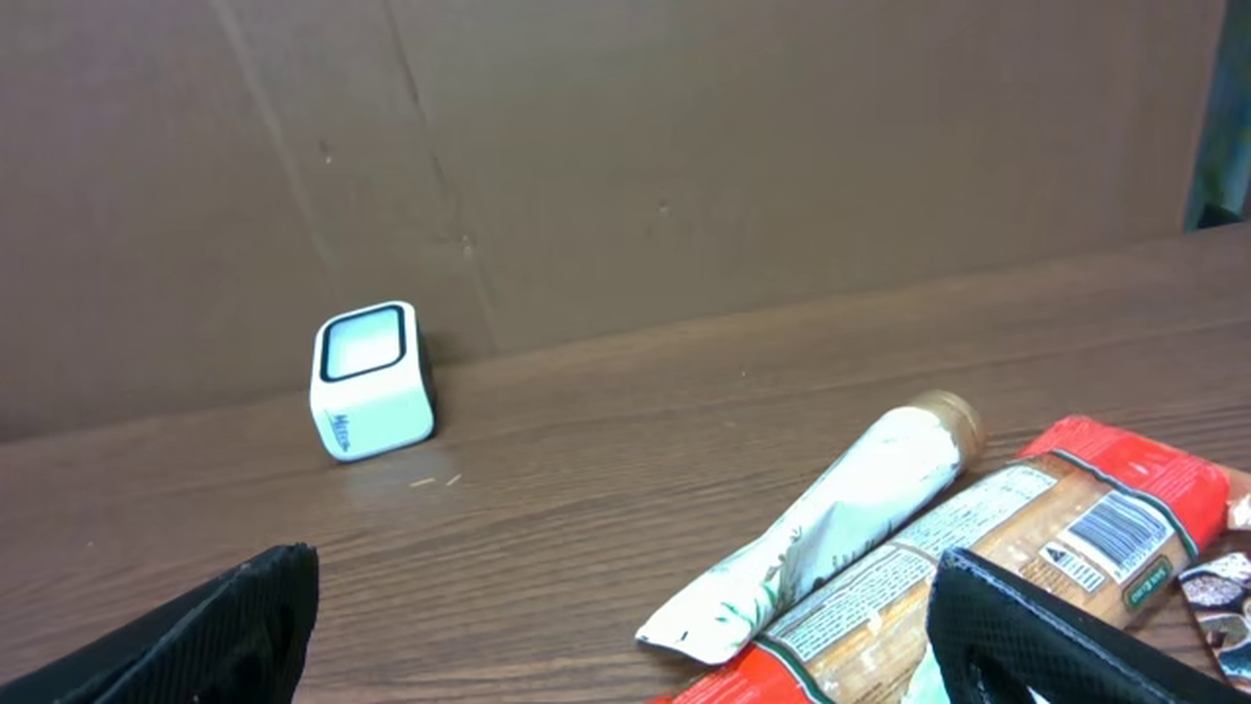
Q1. Tell me how wide the scanner at x=372, y=382 is. Roughly is fine.
A1. 93 millimeters

Q2. In three-dimensional space, how far apart are the white tube at x=821, y=538 and the barcode at x=1115, y=532? Roughly is fine.
A2. 122 millimeters

